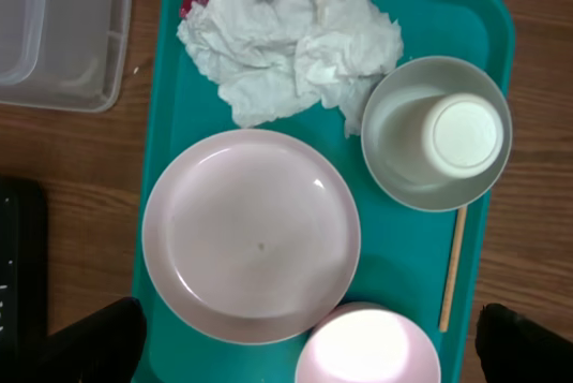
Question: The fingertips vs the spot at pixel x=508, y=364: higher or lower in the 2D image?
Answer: Higher.

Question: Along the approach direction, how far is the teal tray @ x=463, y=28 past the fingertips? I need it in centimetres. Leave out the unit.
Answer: 26.9

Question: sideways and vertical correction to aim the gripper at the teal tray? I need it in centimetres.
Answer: right: 13.3 and up: 6.9

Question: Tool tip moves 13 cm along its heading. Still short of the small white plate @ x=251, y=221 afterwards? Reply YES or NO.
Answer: YES.

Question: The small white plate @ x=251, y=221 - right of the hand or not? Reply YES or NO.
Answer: NO.

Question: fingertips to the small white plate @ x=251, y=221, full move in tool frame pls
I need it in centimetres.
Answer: left: 5.4, down: 8.6 and forward: 19.7

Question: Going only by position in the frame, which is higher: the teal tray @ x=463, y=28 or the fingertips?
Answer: The teal tray @ x=463, y=28.

